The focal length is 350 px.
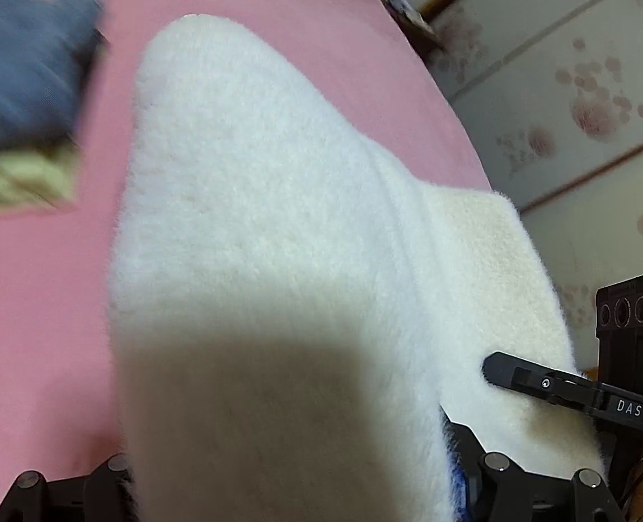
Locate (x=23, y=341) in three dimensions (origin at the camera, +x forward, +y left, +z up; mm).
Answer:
(189, 229, -53)

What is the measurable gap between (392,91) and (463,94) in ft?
3.769

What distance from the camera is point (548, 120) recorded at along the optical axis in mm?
1177

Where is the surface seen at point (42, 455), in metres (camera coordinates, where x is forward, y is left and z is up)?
(0.162, 0.205, -0.136)

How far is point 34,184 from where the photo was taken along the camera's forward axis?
23.1cm

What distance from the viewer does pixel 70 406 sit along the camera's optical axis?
0.192 meters

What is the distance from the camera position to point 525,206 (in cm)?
129.9

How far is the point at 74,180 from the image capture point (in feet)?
0.856

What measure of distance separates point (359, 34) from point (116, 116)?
2.413 feet

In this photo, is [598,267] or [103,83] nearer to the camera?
[103,83]

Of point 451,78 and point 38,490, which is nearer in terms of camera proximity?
point 38,490

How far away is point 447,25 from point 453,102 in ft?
1.858

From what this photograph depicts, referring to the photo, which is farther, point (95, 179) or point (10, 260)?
point (95, 179)

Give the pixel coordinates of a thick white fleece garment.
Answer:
(283, 217)

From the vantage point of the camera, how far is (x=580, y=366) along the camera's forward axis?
3.383ft

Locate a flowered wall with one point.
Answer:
(613, 94)

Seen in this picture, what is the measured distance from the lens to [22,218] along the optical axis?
0.723 ft

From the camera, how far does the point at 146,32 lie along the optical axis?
0.392m

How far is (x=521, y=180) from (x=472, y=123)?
1.359 feet
